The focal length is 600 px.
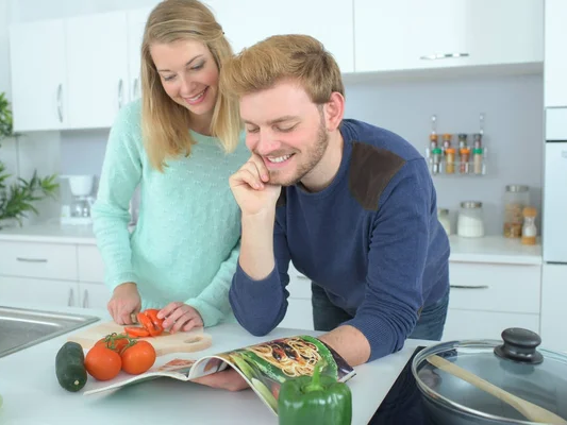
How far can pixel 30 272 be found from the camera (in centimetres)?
330

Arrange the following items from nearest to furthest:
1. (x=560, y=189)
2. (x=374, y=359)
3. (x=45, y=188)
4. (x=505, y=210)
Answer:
(x=374, y=359) < (x=560, y=189) < (x=505, y=210) < (x=45, y=188)

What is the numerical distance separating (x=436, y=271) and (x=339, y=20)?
1.66 metres

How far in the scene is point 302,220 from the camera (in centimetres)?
129

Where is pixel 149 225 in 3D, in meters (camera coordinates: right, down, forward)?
(-0.36, 0.04, 1.60)

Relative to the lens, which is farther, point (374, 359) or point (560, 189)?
point (560, 189)

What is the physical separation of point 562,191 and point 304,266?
1.45 m

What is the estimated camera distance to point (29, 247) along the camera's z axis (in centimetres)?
327

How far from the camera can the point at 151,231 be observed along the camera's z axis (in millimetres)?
1592

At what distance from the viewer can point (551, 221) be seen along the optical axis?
2351mm

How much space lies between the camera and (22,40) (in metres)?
3.43

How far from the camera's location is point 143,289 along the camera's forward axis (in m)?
1.64

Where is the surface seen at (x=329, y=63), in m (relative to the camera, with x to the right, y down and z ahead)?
(0.09, -0.29, 1.15)

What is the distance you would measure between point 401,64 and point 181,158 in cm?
147

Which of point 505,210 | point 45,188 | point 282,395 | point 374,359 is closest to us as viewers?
point 282,395

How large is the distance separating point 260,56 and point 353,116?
212cm

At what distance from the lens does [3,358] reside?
116 cm

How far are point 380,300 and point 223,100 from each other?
2.07ft

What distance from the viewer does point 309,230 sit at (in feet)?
4.19

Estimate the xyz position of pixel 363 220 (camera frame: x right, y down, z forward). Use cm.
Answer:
(16, 2, 118)

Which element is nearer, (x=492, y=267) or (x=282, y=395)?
(x=282, y=395)

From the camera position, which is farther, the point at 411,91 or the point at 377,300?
the point at 411,91

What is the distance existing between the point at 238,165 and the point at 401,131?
5.71 feet
